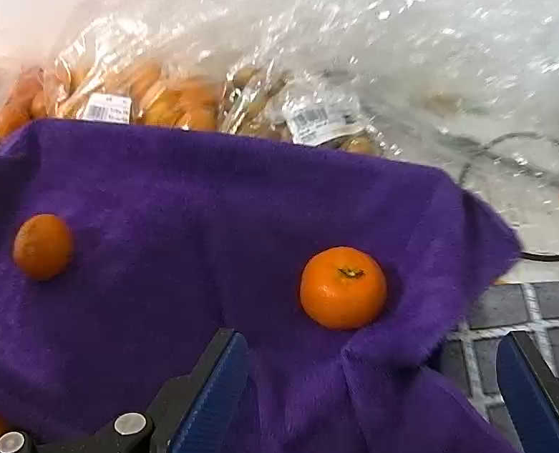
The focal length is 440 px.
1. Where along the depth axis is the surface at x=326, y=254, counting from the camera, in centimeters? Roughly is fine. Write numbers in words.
twenty-one centimetres
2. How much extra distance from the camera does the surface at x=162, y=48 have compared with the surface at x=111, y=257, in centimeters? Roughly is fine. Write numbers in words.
nine centimetres
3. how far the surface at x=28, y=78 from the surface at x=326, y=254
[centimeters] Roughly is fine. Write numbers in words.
thirty-six centimetres
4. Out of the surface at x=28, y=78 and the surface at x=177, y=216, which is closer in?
the surface at x=177, y=216
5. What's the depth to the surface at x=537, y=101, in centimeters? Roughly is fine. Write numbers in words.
thirty centimetres
